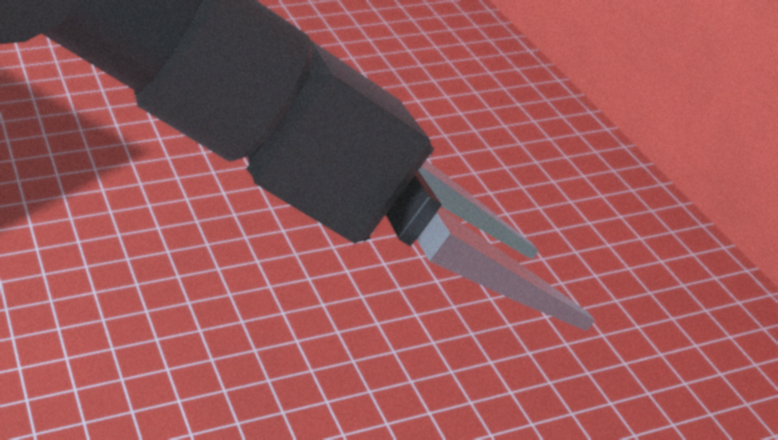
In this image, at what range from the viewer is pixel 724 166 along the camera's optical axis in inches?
32.24

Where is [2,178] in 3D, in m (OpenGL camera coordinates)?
(-0.275, 0.030, -0.812)

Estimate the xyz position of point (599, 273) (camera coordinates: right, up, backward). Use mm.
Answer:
(144, -37, -783)

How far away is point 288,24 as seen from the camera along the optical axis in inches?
15.64

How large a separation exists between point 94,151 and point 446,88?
0.297m

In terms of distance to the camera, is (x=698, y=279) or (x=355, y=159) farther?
(x=698, y=279)

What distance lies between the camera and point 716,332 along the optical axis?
745 mm

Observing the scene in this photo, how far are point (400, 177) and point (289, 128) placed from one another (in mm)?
43

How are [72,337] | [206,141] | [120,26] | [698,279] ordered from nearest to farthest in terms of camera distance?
[120,26] < [206,141] < [72,337] < [698,279]

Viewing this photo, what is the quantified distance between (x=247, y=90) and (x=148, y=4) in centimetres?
4.2

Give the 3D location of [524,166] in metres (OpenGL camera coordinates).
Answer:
(0.104, 0.041, -0.881)

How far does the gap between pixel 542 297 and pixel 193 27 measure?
153 millimetres

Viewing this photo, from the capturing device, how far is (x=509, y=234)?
48.4 centimetres

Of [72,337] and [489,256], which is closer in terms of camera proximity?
[489,256]

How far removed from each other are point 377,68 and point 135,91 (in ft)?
1.980

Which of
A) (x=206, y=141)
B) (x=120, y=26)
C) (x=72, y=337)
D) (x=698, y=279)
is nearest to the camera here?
(x=120, y=26)

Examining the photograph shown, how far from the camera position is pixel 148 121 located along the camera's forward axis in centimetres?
88.7

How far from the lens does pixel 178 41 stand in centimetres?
37.3

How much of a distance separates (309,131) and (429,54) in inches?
24.99

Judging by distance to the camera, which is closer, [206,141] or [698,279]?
[206,141]

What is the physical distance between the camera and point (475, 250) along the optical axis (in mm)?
383

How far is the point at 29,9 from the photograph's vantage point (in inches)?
14.08

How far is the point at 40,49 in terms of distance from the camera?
3.151ft
